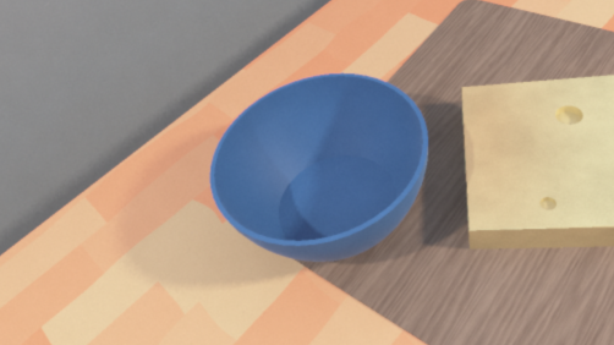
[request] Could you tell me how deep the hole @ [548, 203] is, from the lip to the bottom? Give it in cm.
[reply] 0.4 centimetres
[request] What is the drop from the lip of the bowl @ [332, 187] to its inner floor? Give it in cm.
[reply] 5.9 centimetres
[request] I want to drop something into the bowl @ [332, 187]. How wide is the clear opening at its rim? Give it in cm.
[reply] 13.3 centimetres
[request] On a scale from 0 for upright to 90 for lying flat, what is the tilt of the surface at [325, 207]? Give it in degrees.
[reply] 90 degrees
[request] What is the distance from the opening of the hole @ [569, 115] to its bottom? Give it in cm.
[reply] 0.6 centimetres
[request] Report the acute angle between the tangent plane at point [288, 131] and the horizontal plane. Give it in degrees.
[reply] 66 degrees
